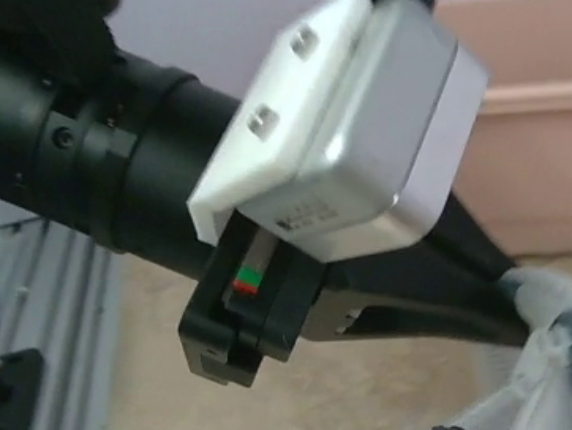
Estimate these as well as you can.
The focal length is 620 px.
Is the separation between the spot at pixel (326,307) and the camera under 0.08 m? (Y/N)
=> N
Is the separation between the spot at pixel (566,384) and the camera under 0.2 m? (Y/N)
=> Y
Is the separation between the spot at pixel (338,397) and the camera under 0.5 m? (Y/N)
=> Y
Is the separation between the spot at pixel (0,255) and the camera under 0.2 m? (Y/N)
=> N
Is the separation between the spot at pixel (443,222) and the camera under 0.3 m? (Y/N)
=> Y
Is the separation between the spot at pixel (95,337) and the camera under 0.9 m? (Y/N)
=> Y
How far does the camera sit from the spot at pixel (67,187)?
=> around 0.180 m
